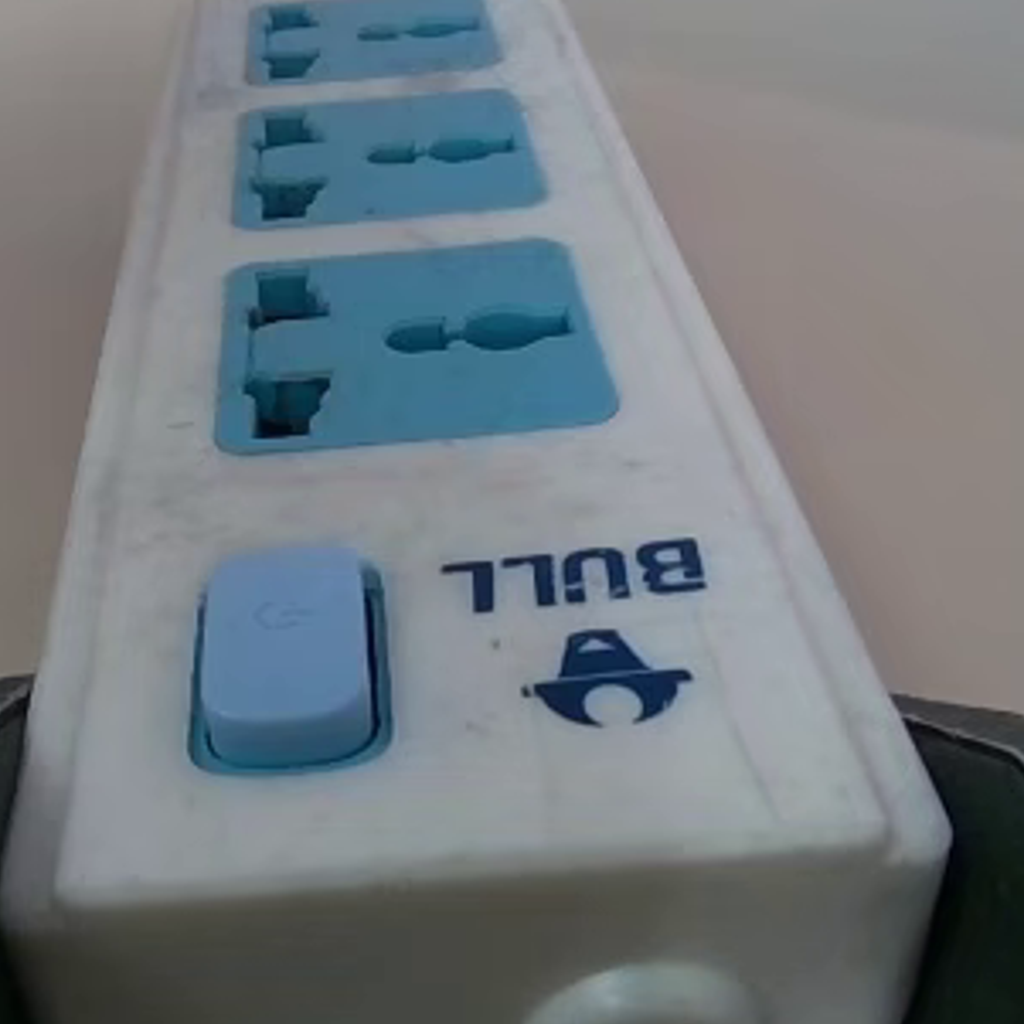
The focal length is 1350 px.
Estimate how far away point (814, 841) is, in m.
0.075
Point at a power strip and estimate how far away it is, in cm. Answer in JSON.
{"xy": [467, 753], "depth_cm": 8.2}
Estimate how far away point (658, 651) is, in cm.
8.7
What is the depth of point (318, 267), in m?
0.130
